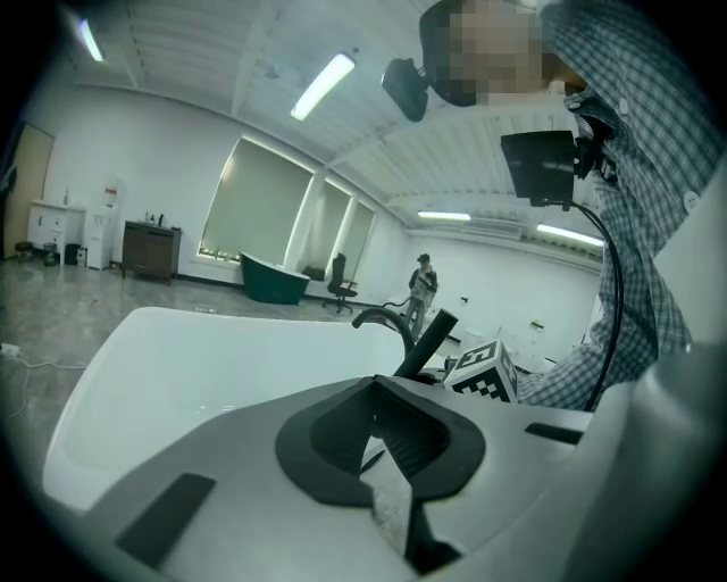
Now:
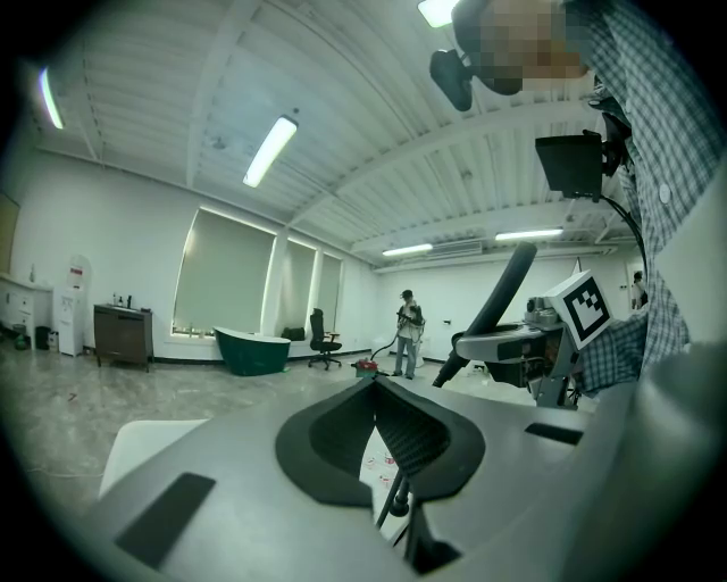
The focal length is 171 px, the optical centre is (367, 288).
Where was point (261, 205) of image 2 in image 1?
[304, 141]
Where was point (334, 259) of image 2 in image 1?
[367, 210]
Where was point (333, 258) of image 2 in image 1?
[367, 208]
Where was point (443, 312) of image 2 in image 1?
[463, 289]
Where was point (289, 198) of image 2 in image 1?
[333, 137]
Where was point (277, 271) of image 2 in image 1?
[309, 209]
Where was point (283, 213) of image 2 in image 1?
[325, 152]
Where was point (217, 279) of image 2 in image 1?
[250, 208]
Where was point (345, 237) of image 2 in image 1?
[384, 188]
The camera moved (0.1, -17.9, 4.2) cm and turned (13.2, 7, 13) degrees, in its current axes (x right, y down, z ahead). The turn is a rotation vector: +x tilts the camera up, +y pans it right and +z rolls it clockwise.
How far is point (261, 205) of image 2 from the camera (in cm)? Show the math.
In image 1: (304, 141)
Lens distortion: too large to triangulate
Depth: about 311.9 cm
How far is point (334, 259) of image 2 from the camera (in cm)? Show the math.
In image 1: (367, 210)
Lens distortion: small
Corrected for the turn = (367, 210) rotated by (-13.2, -7, -13) degrees = (335, 257)
Disparity in y = 257 - 259 = -2 px, too small to triangulate
Depth: about 511.3 cm
